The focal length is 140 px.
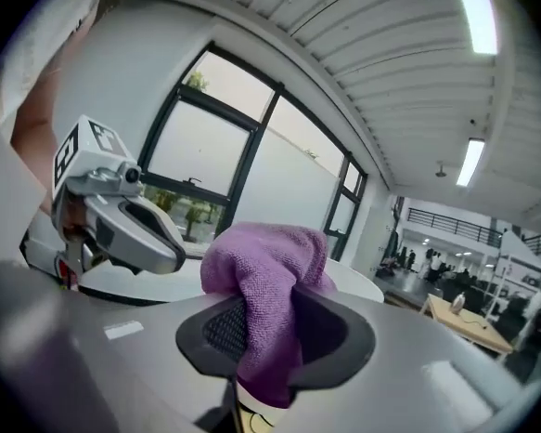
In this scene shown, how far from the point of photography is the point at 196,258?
1.315 metres

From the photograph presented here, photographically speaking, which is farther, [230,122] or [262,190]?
[262,190]

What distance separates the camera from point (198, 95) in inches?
37.06

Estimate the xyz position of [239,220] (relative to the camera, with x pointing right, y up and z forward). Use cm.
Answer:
(-33.9, -4.6, 153.2)

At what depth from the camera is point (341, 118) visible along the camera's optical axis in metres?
1.538

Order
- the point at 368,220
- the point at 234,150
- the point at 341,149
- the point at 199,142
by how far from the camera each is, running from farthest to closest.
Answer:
1. the point at 368,220
2. the point at 341,149
3. the point at 234,150
4. the point at 199,142

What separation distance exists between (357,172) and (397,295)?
296.1 cm

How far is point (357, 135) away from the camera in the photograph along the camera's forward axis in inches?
70.47

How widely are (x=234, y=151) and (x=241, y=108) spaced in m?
0.485

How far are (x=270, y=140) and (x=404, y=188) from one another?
3808mm

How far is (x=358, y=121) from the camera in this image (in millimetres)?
1574

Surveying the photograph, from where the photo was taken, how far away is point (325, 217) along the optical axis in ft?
7.518

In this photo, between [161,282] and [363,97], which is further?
[363,97]

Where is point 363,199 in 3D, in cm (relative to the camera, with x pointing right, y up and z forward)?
(201.7, 37.5, 268.9)

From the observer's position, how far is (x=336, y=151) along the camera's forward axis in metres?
2.119

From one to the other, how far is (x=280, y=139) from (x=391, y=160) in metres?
2.475

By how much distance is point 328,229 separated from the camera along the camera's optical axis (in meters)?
2.343
